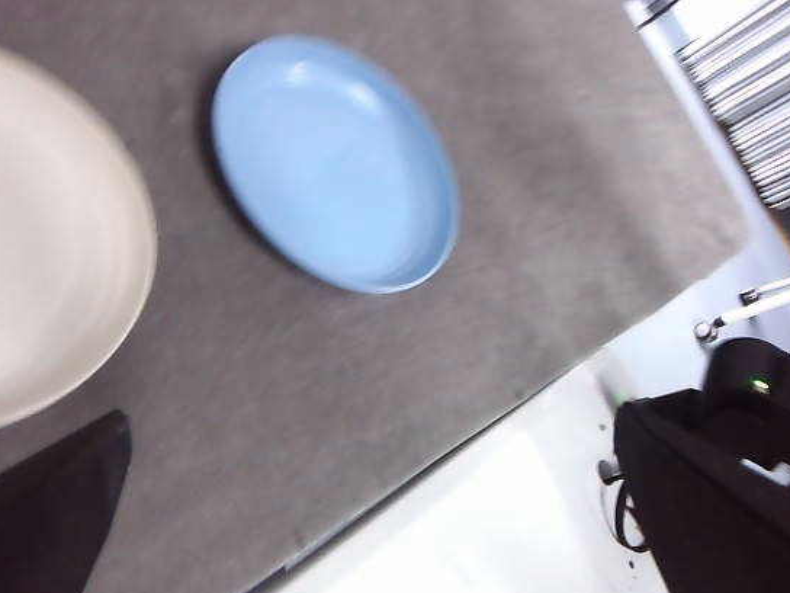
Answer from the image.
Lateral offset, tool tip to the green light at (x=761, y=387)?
27.1cm to the right
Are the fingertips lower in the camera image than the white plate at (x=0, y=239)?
yes
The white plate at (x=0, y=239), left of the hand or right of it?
left
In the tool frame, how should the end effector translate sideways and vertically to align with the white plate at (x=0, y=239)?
18.6cm to the left, 3.1cm down
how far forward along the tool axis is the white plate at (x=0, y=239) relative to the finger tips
roughly 20.7cm
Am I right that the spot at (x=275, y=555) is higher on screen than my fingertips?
no
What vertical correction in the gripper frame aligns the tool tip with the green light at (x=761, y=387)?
17.3cm down
